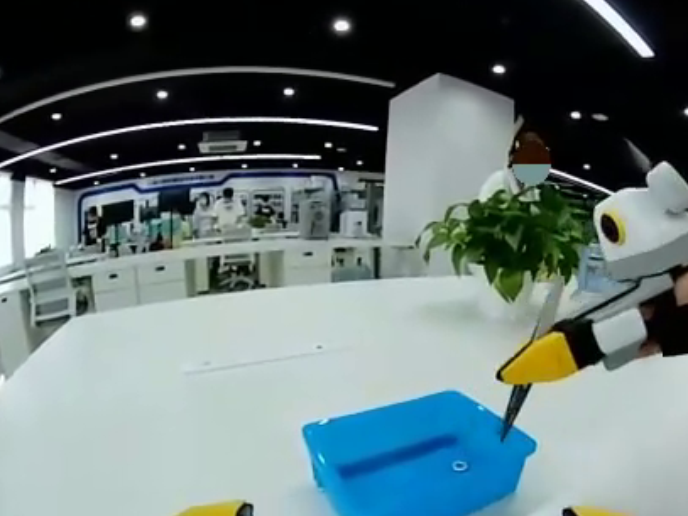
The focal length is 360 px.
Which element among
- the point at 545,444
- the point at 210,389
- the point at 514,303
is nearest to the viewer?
the point at 545,444

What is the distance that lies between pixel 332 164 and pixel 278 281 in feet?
9.75

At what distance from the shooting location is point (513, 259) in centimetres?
69.5

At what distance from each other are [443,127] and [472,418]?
307.2cm

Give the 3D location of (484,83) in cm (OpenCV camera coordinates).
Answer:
(132.0, -188.7, 320.1)

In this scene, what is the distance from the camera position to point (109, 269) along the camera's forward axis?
7.416 ft

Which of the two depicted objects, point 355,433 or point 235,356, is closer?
point 355,433

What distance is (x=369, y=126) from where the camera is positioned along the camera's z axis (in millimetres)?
4935

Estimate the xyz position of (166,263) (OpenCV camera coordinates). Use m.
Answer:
(-1.324, -0.025, 2.430)

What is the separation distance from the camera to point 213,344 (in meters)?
0.65

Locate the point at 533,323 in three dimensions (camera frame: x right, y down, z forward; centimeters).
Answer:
(44.1, 14.3, 73.9)

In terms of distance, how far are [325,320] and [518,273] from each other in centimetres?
43.2

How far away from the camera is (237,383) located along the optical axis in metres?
0.48

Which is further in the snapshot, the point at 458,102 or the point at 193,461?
the point at 458,102

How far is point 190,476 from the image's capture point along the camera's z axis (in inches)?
10.86

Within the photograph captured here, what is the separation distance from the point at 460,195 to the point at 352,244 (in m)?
1.06

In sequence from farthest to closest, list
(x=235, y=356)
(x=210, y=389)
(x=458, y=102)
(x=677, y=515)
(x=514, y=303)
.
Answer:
(x=458, y=102) > (x=514, y=303) > (x=235, y=356) > (x=210, y=389) > (x=677, y=515)

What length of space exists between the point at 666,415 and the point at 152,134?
5.99m

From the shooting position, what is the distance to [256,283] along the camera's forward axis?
15.582ft

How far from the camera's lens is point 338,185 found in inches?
216.14

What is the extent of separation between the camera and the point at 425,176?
311.0 cm

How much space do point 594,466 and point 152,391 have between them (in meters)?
0.58
